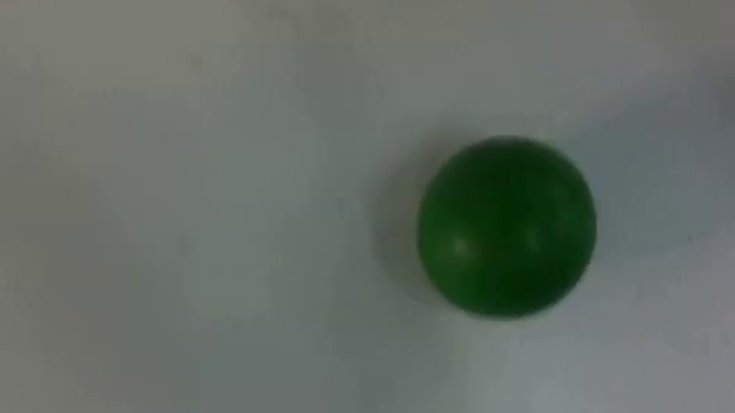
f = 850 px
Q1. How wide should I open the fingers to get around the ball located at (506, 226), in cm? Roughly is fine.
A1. Best guess: 4 cm.

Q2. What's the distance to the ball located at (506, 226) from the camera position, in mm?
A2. 196 mm, roughly.

